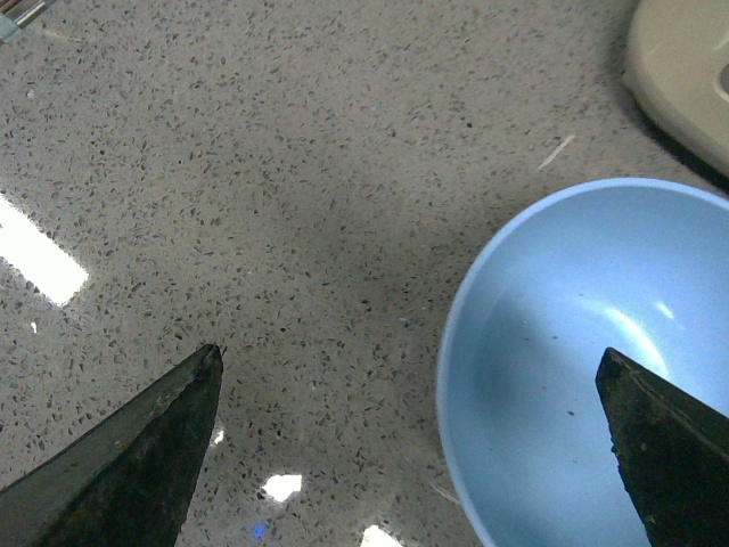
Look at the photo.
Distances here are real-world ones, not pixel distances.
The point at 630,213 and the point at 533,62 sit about 4.1 in from each other.
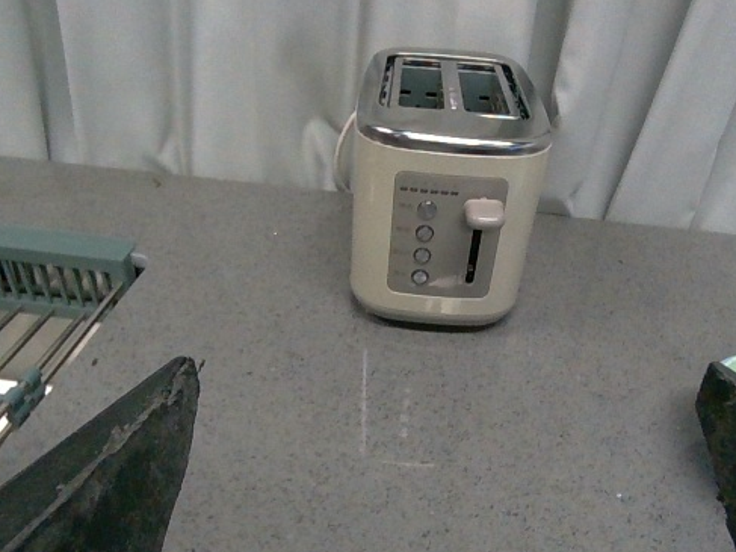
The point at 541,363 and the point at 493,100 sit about 9.0 in from each other.
